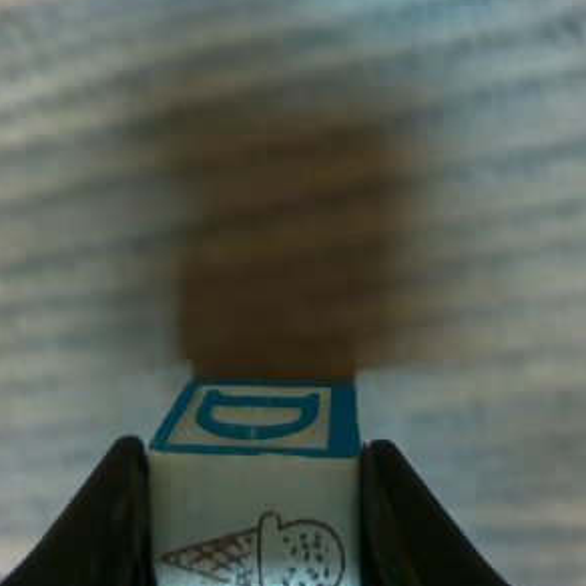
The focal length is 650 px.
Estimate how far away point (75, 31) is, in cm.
10.8
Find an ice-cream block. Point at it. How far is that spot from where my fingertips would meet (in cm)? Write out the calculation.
Where the fingertips would meet: at (276, 475), depth ≈ 9.5 cm
Ice-cream block: at (253, 450), depth ≈ 8.4 cm
Ahead = object depth - fingertip depth = 8.4 - 9.5 = -1.1 cm
Right of the fingertips ≈ -0.3 cm
Down from the fingertips ≈ -0.7 cm
Straight-line distance = √(ahead² + right² + down²) = √((-1.1)² + (-0.3)² + (-0.7)²) = 1.3 cm
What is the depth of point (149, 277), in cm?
11.5
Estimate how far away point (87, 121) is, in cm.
11.1
